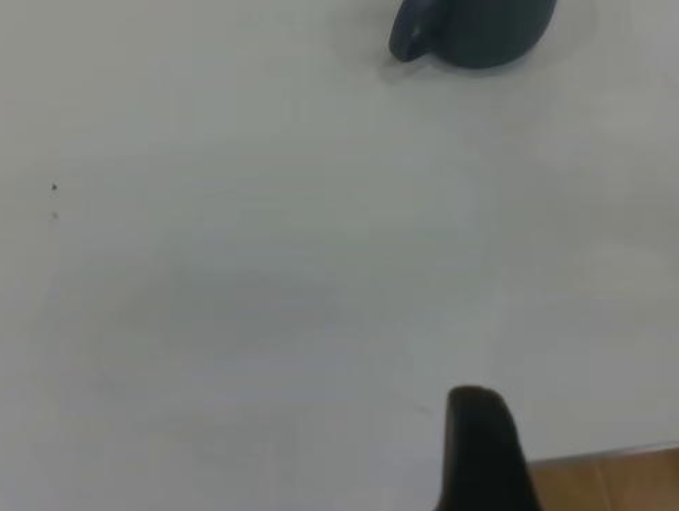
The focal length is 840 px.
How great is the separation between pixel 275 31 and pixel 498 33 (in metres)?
0.15

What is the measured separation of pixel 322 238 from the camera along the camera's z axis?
0.53m

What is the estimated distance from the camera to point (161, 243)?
522mm

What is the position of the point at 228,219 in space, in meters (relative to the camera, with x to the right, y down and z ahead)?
(-0.070, -0.023, 0.531)

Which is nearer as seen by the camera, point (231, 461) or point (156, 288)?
point (231, 461)

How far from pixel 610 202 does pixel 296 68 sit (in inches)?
8.94

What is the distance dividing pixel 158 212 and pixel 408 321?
0.17 meters

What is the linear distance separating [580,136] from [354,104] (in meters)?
0.15

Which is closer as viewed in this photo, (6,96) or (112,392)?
(112,392)

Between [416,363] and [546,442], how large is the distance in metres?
0.08

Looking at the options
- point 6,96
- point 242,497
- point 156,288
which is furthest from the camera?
point 6,96

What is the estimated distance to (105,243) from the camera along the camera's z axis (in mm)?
521

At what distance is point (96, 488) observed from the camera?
46.0cm

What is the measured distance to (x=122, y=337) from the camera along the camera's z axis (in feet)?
1.63

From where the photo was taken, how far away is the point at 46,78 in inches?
22.51

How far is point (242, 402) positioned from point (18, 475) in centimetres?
12.5

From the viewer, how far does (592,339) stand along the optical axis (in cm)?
50.5

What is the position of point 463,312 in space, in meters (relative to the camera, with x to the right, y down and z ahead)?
(0.075, 0.034, 0.510)

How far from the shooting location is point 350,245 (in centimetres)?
52.6

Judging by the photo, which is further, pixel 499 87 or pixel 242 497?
pixel 499 87

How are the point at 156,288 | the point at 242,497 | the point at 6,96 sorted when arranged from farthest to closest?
the point at 6,96 > the point at 156,288 > the point at 242,497

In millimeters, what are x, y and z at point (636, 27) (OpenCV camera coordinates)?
(211, -163, 608)

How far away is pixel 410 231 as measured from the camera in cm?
53.1
